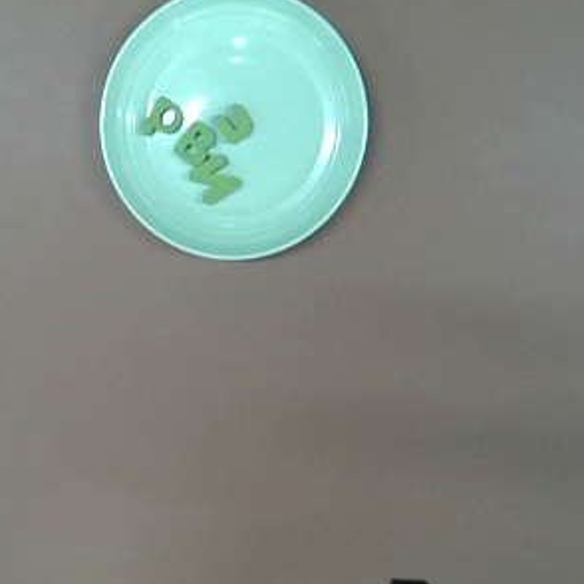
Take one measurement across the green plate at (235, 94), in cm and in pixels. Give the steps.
True span ≈ 19.8 cm
Opposite edges: (102, 122), (366, 122)
Span in the image = 366 - 102 = 264 px
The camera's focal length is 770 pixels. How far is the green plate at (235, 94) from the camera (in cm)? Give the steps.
Depth = focal length · true span / span in the image = 770 · 19.8 / 264 = 57.8 cm
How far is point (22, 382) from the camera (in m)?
0.65
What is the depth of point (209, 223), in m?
0.60
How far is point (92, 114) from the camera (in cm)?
60.1
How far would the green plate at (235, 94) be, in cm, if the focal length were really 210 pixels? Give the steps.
Depth = focal length · true span / span in the image = 210 · 19.8 / 264 = 15.8 cm
